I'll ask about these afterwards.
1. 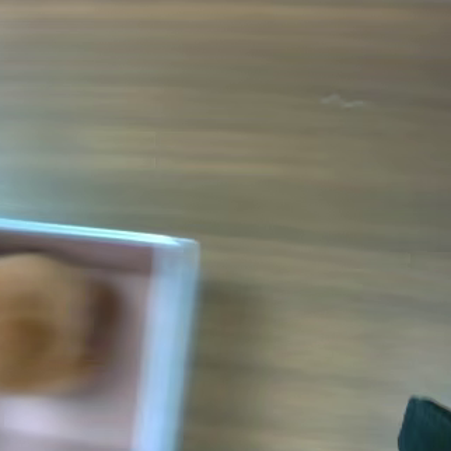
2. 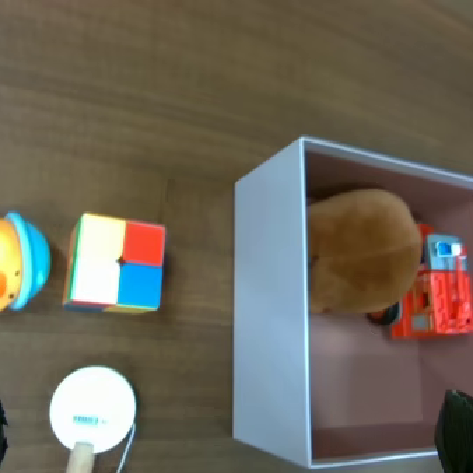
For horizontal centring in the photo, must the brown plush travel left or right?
Left
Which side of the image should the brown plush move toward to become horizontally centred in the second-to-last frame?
Right
